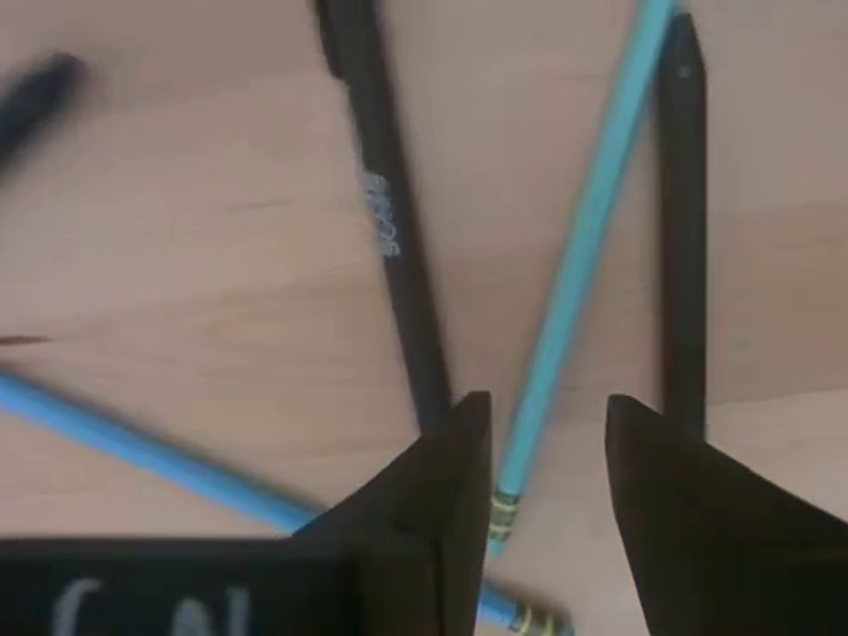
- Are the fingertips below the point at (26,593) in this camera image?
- No.
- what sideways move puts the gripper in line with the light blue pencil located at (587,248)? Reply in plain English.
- Something like 0.4 inches right.
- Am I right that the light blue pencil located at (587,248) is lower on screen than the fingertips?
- No.
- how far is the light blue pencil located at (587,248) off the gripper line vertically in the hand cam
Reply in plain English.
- Just 0.9 inches up.
